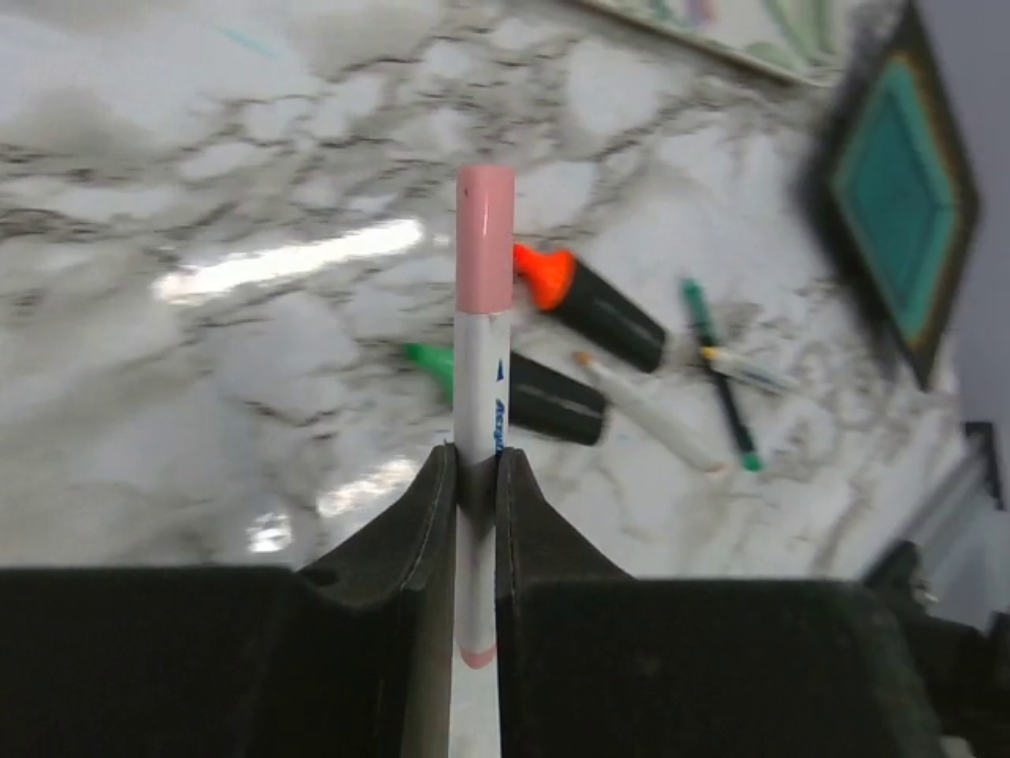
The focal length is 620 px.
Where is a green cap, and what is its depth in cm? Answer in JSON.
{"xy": [433, 359], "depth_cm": 21.0}
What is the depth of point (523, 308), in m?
0.249
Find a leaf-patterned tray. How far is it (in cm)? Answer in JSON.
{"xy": [783, 38], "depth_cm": 36.8}
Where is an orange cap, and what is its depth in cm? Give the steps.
Position in the image: (548, 272)
Opposite edges: (538, 306), (544, 254)
Size in the image = sqrt((544 - 538)^2 + (306 - 254)^2) = 52 px
Actual size: about 2.0 cm
Depth = focal length * actual size / size in the image = 620 * 2.0 / 52 = 23.8 cm
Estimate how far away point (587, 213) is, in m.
0.272
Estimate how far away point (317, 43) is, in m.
0.198
